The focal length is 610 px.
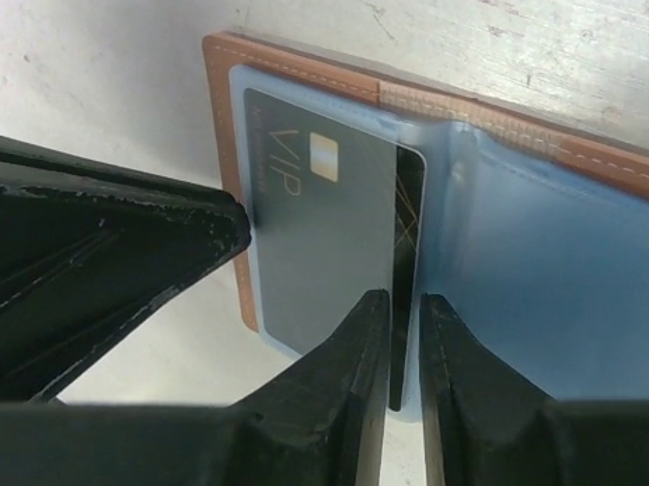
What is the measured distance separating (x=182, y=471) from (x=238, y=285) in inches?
7.30

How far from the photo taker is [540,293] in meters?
0.13

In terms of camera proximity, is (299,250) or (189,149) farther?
(189,149)

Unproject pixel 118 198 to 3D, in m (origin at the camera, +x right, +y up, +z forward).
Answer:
(-0.048, 0.011, 0.151)

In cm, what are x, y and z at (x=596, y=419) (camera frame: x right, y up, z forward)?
(1.5, -1.0, 3.1)

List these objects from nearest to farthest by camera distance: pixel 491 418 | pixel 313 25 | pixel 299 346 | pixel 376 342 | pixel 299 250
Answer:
pixel 491 418 → pixel 376 342 → pixel 313 25 → pixel 299 250 → pixel 299 346

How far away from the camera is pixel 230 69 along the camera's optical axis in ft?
0.53

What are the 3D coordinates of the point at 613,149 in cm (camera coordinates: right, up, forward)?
(5.4, 1.8, 10.7)

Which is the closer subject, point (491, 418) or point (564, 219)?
point (491, 418)

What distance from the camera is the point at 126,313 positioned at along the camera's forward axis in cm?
16.2

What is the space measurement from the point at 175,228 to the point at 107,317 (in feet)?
0.09

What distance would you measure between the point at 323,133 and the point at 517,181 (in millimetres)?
50

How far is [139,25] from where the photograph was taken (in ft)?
0.62

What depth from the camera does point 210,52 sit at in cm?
17.0

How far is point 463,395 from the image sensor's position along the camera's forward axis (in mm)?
80

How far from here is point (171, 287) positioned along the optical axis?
0.17m

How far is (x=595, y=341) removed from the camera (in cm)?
12.2

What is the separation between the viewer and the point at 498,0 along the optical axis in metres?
0.11

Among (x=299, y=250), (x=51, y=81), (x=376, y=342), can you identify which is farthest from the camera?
(x=51, y=81)

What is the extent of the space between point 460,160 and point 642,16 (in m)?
0.05

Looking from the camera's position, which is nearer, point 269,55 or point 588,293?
point 588,293

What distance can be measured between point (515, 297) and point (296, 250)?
6.6 centimetres

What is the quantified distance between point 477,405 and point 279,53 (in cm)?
10.6
